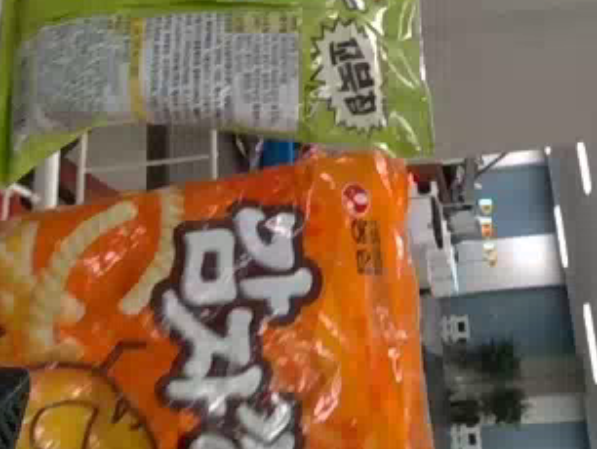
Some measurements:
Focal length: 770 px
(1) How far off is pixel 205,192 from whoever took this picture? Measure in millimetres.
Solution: 332 millimetres.
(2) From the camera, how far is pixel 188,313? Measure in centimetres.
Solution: 31.6 centimetres.
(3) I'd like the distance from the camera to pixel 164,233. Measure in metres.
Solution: 0.321 metres.
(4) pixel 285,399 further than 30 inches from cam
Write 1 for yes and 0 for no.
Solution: 0
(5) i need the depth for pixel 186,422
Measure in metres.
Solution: 0.317 metres.
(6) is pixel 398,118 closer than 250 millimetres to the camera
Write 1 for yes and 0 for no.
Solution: 0
